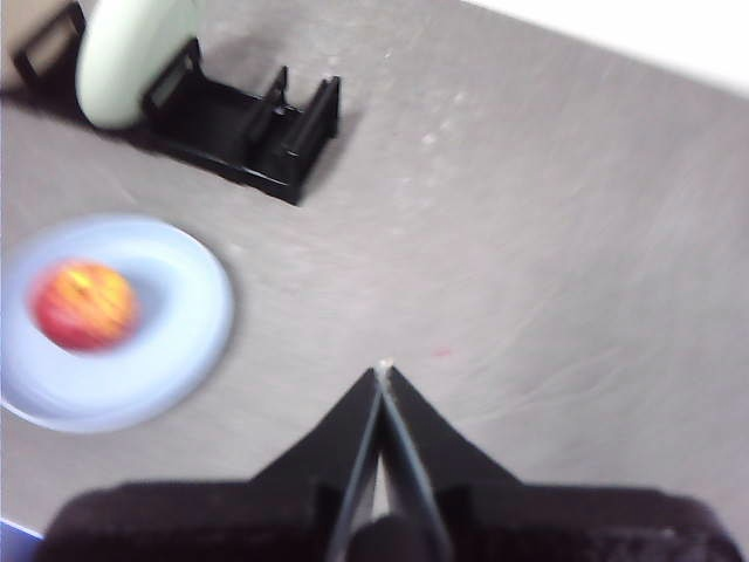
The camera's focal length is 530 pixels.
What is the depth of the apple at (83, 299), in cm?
41.9
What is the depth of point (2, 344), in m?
0.45
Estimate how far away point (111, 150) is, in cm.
56.8
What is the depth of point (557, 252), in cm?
57.8
